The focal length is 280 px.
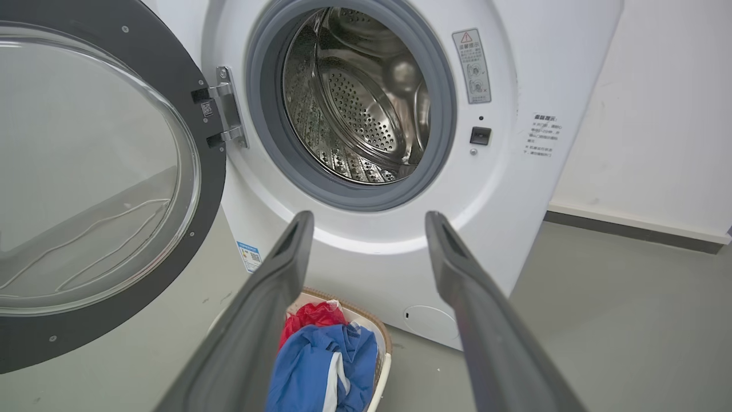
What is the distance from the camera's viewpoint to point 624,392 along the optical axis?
52.8 centimetres

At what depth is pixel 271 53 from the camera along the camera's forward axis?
0.436m

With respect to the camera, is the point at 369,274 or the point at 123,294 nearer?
the point at 123,294

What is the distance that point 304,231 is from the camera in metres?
0.099

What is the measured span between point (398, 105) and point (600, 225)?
0.773 m

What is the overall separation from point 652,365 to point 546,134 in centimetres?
64.7

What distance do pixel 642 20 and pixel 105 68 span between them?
1053 millimetres

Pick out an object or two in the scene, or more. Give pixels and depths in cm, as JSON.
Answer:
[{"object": "door", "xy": [213, 171], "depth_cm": 48.9}]

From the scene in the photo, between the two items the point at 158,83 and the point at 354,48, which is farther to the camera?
the point at 354,48

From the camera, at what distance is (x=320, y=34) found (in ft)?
2.401

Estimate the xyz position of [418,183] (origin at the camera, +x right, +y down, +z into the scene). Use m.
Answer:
(0.084, -0.029, 0.431)

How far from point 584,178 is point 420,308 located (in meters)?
0.699

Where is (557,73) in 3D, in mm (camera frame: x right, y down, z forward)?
(195, -129, 279)

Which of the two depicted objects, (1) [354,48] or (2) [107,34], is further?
(1) [354,48]

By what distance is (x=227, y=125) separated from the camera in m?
0.497

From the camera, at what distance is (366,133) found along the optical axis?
2.715 feet

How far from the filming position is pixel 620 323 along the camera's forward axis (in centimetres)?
65.0

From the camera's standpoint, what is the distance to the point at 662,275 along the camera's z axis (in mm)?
756
